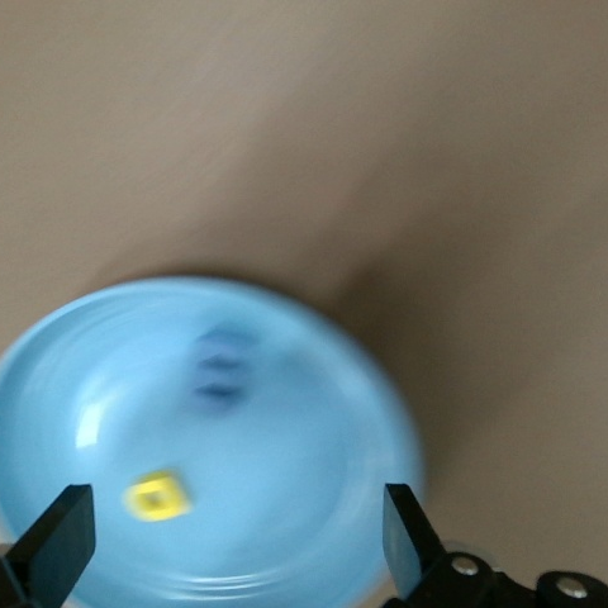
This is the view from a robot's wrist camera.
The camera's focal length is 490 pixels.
Operator: As the wrist camera sees it, which direction, right or left, takes the gripper away from contact with the yellow looped letter at (x=157, y=495)?
Robot: Right.
Operator: Someone who gets it wrong says the yellow looped letter at (x=157, y=495) is on which side of the gripper in the camera view, right or left?
Robot: Right.
